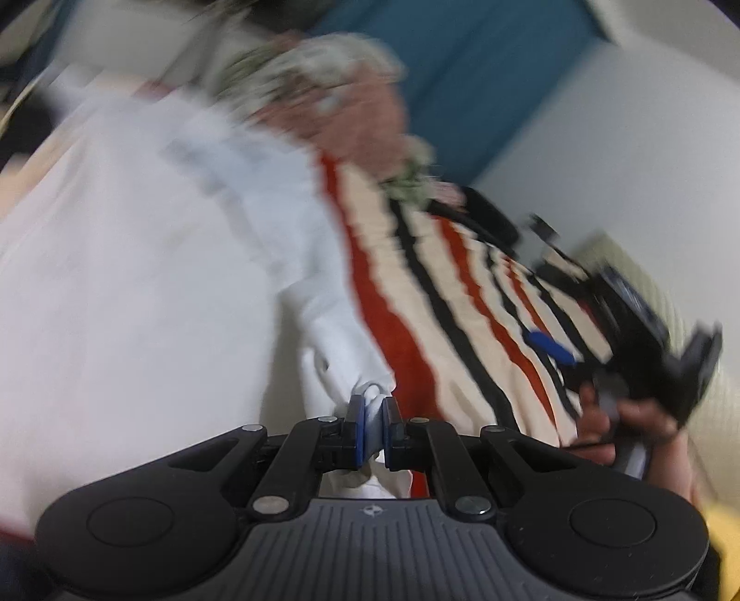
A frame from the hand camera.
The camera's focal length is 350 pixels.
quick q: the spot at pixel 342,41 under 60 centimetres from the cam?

No

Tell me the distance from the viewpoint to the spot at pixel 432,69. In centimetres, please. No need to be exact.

153 centimetres

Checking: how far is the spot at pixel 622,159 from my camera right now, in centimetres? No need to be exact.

137 centimetres

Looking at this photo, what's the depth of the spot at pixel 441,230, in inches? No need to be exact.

34 inches

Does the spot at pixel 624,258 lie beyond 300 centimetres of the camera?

No

